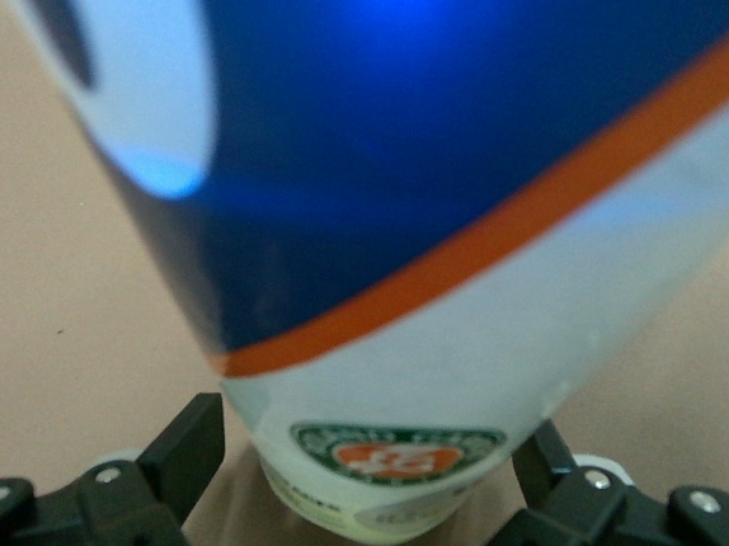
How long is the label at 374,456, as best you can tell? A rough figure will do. roughly 4 cm
